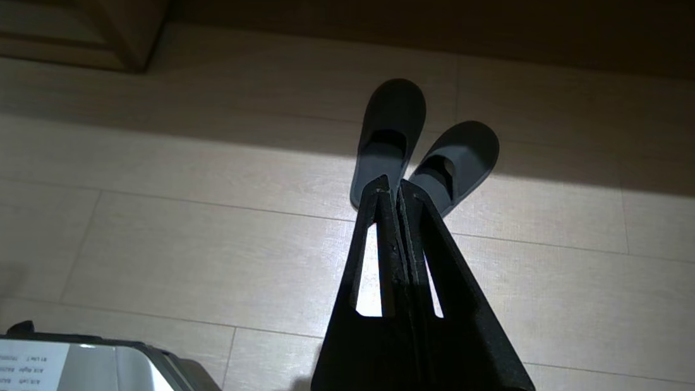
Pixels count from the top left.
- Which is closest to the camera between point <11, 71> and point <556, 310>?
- point <556, 310>
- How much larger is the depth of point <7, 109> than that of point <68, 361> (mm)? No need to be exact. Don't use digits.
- three hundred ninety-seven millimetres
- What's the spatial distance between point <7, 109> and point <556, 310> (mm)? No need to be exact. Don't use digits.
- one thousand forty-nine millimetres
